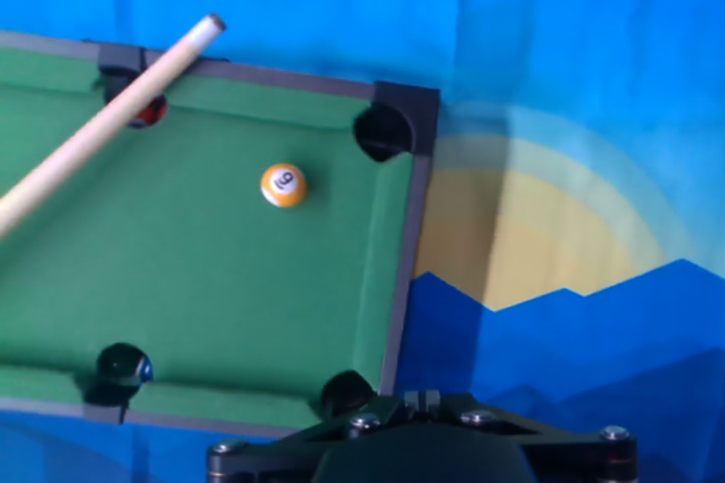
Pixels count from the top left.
The real-world width of the pool ball at (282, 185) is close to 2.5 centimeters.
The depth of the pool ball at (282, 185) is 34.8 centimeters.
